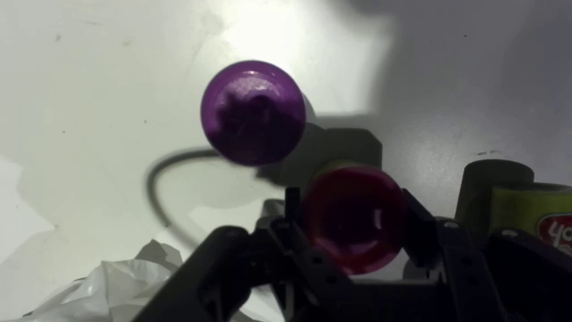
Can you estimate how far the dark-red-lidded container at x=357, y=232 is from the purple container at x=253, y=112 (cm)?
7.1 cm
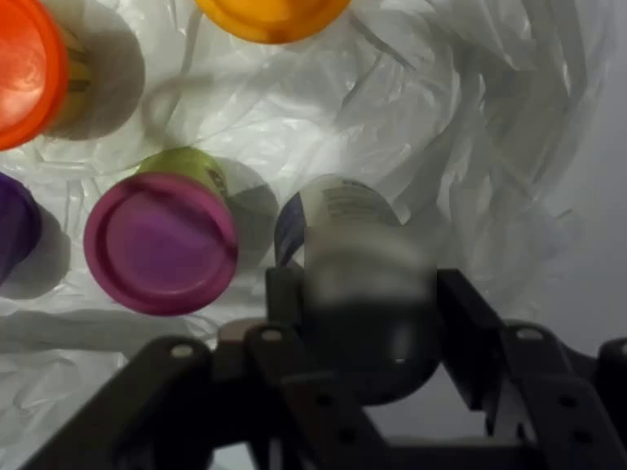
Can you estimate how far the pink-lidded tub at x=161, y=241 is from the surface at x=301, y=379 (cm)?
10.6 cm
